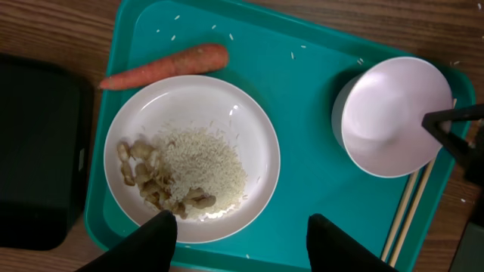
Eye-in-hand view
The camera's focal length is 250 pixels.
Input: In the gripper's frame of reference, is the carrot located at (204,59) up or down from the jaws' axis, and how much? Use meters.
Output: up: 0.035 meters
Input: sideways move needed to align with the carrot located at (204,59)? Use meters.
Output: left: 0.036 meters
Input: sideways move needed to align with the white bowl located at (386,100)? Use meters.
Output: right: 0.169 meters
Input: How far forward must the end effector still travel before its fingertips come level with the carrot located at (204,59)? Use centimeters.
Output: about 17.5 centimeters
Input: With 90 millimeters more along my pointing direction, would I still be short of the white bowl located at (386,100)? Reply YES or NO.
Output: YES
